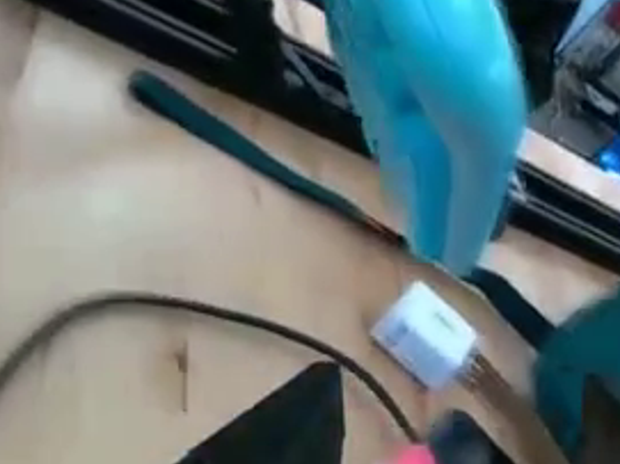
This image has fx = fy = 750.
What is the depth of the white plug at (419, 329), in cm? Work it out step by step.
True size: about 4.5 cm
Edges: (394, 307), (462, 368)
Size in the image = sqrt((462 - 394)^2 + (368 - 307)^2) = 91 px
Distance = focal length * true size / size in the image = 750 * 4.5 / 91 = 37.1 cm
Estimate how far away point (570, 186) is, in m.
0.616
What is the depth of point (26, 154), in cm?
31.2
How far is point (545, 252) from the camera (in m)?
0.547
